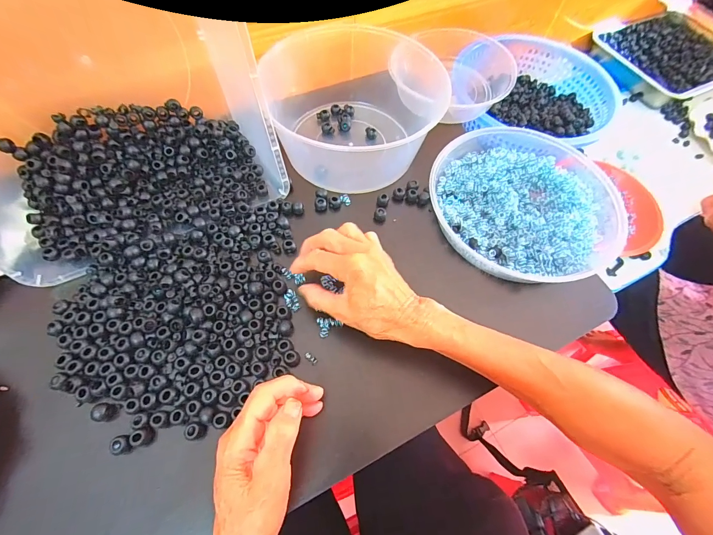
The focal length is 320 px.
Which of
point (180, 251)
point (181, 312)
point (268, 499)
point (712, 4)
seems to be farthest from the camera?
point (712, 4)

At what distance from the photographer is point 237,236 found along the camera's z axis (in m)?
0.379

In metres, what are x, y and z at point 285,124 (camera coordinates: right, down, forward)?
(-0.102, -0.207, 0.463)

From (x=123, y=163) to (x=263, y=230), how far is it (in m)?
0.188

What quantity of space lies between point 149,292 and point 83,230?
0.112 metres

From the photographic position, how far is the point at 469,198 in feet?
1.361

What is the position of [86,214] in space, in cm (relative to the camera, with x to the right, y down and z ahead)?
(-30.8, -6.1, 36.6)

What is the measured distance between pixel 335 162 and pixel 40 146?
336mm

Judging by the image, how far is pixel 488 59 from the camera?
0.543 m

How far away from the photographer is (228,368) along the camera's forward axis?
0.312 metres

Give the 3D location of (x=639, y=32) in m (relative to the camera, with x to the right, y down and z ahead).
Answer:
(0.647, -0.539, 0.733)

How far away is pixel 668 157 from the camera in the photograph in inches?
27.03

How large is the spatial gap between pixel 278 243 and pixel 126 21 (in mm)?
279

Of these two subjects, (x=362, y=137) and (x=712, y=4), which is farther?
(x=712, y=4)

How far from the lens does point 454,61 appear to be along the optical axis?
0.556 meters

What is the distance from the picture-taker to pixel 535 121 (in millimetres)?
561

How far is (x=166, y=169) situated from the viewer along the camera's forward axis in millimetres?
398

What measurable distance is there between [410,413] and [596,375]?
168mm

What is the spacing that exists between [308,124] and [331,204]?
15.4cm

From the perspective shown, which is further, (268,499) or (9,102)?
(9,102)

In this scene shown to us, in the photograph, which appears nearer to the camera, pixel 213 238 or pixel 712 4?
pixel 213 238

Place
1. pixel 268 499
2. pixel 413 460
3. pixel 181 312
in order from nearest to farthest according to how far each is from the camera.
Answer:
pixel 268 499 < pixel 181 312 < pixel 413 460

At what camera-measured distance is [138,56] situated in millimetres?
360
